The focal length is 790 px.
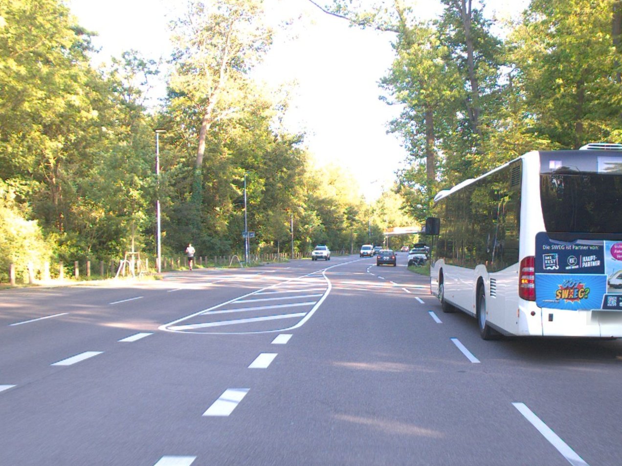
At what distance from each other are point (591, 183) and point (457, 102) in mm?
43474

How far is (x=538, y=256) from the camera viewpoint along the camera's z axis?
9986mm

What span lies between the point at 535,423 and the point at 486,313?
6.66 meters

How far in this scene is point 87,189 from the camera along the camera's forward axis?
142 feet

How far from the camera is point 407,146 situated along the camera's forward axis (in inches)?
2091

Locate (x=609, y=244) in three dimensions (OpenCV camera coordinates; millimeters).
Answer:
(3811, 139, 9822)

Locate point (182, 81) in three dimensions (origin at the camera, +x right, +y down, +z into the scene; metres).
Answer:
(-12.25, -13.90, 77.35)

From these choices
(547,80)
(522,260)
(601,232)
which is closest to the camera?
(601,232)

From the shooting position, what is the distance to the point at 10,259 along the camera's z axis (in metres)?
34.7

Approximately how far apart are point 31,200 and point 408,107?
77.6 ft

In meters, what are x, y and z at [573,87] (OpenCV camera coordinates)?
(15.84, -8.38, 46.72)

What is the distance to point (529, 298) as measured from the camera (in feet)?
34.0

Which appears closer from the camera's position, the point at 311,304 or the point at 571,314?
the point at 571,314

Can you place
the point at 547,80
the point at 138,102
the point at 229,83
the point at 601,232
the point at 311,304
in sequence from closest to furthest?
the point at 601,232, the point at 311,304, the point at 547,80, the point at 138,102, the point at 229,83

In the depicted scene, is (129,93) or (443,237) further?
(129,93)

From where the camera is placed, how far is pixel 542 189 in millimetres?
9970

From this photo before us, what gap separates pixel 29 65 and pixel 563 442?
27528 mm

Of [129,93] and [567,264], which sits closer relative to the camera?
[567,264]

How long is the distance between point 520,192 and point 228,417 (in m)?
5.59

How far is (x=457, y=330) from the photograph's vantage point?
1585 cm

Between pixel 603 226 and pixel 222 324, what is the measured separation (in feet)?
30.8

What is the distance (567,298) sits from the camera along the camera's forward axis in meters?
9.88

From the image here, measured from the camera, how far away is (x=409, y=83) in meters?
50.2
